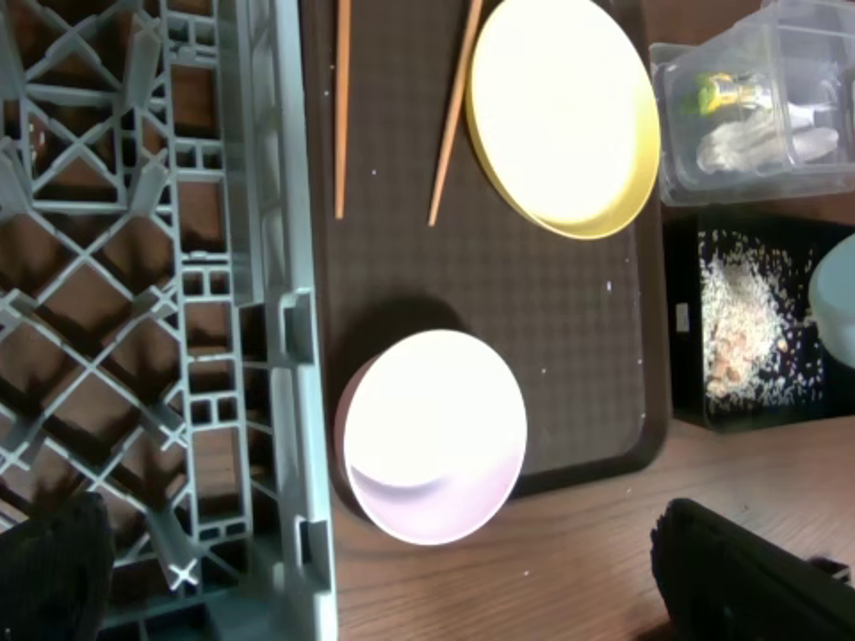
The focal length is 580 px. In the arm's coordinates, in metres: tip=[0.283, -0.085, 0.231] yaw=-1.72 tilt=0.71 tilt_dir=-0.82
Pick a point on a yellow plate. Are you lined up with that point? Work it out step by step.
Yellow plate: pixel (561, 95)
Going straight down, the gripper lands at: (174, 419)
Offset right in the image ≈ 0.265 m
Offset up in the image ≈ 0.232 m
Image right, in the arm's axes = (cos(yaw), sin(yaw)) = (cos(-1.72), sin(-1.72)) = (-0.149, -0.989)
Image up, in the arm's axes = (-sin(yaw), cos(yaw)) = (0.989, -0.149)
Move = offset right × image right + offset up × image up = 0.265 × (-0.149, -0.989) + 0.232 × (0.989, -0.149) = (0.190, -0.297) m
Goal = tip + move = (0.283, -0.085) + (0.190, -0.297) = (0.473, -0.382) m
Distance to move = √(0.190² + (-0.297)²) = 0.353 m
Lined up (within 0.02 m)? 0.353 ≥ 0.02, so no
